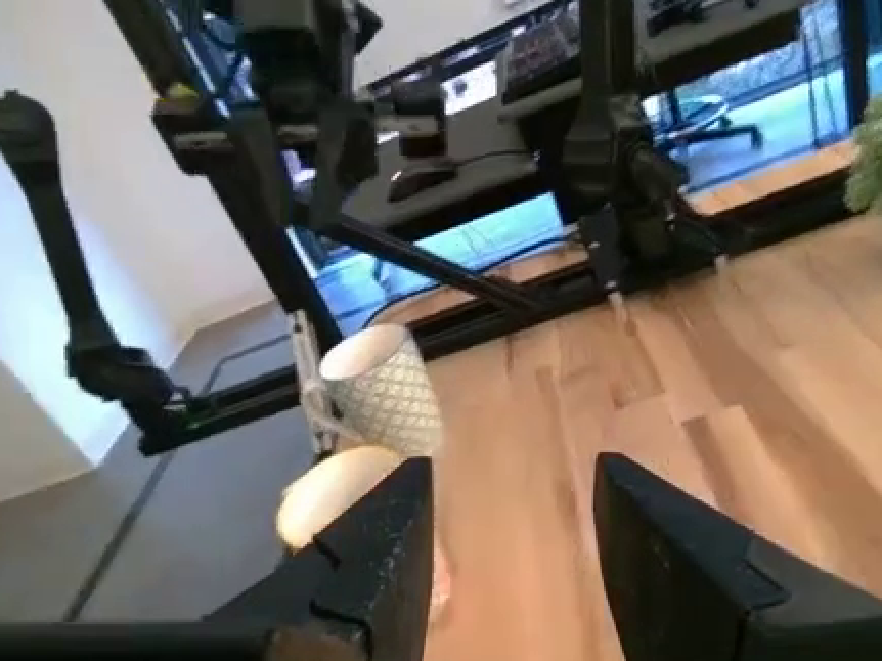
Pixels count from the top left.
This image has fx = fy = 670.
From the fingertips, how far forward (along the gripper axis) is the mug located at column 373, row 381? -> Around 0.404 metres
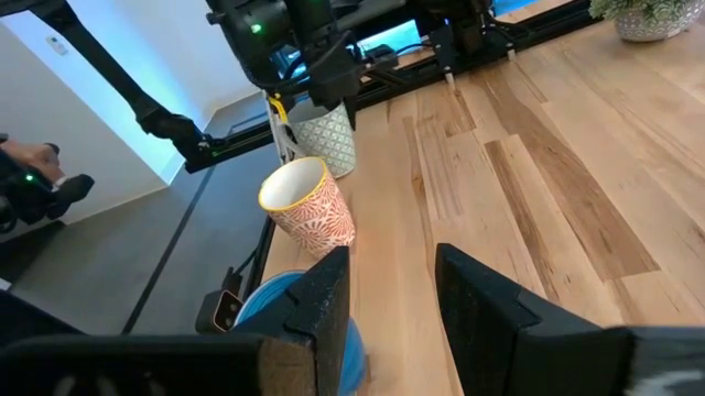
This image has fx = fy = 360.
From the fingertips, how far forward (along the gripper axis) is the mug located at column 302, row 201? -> Around 0.246 metres
